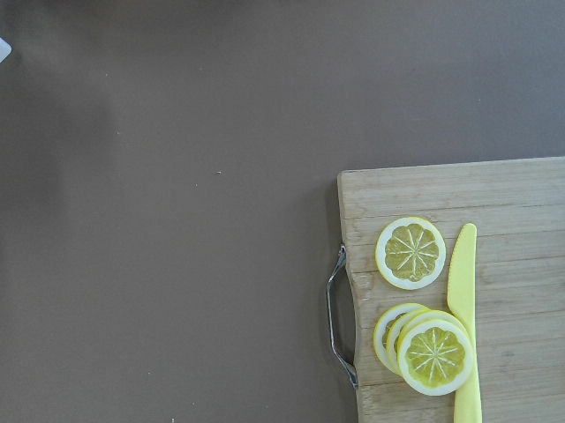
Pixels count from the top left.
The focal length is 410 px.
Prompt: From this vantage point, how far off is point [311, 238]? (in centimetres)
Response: 35.2 centimetres

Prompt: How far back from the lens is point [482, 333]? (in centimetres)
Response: 34.0 centimetres

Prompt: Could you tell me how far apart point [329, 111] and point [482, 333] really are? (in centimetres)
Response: 22.9 centimetres

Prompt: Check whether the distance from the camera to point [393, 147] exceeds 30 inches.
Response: No

